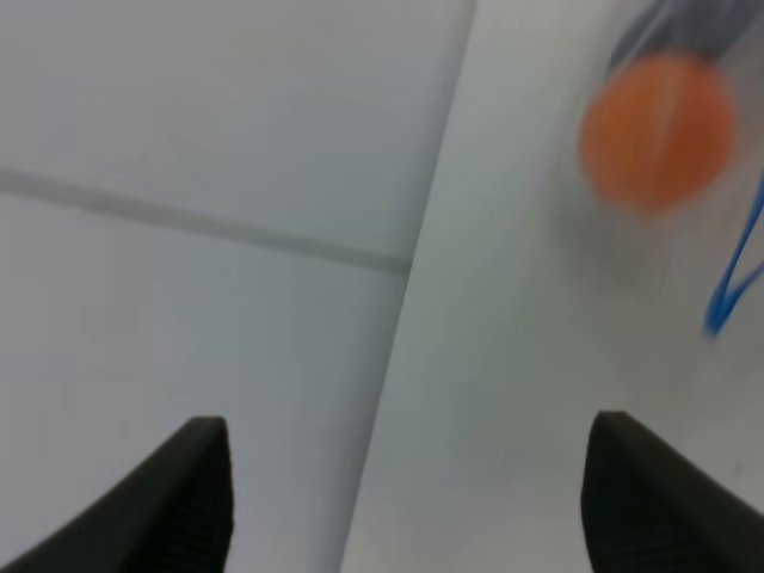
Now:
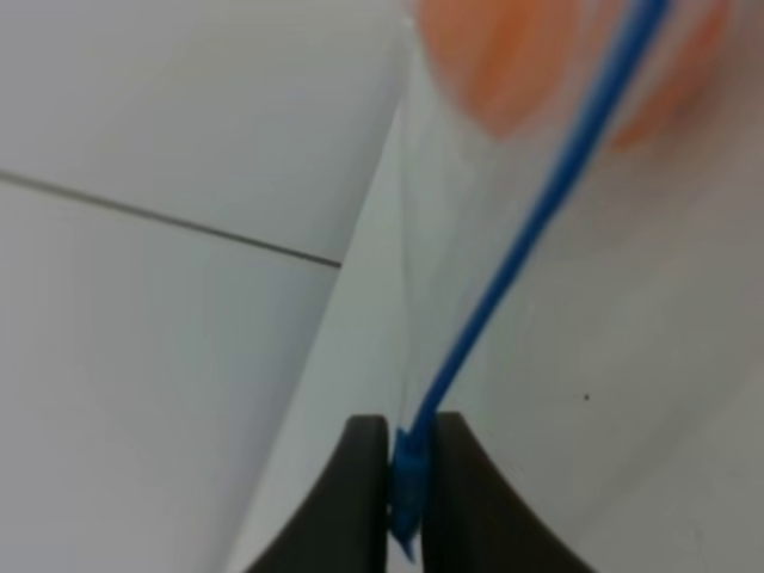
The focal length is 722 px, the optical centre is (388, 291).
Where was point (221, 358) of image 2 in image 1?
[358, 299]
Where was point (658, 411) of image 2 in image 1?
out of view
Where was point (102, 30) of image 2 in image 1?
[336, 62]
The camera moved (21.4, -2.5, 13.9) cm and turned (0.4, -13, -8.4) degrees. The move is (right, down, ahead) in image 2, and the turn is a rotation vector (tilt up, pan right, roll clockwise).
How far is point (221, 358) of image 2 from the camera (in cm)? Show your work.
Same point in image 1: (358, 299)
Lens distortion: small
With the camera's turn undone = (358, 299) rotated by (-0.4, 13, 8.4) degrees = (522, 312)
Shift in x = 522 − 221 = 301 px
Pixels from centre = 522 − 388 = 134 px
Depth = (focal length × move right − pixels from centre × move ahead) ÷ shift = (722 × 21.4 − 134 × 13.9) ÷ 301 = (15450.8 − 1862.6) ÷ 301 = 13588.2 ÷ 301 = 45.1 cm
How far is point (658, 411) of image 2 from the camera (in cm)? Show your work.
Same point in image 1: out of view, so can't triangulate
Depth by eye ≈ 17.9 cm
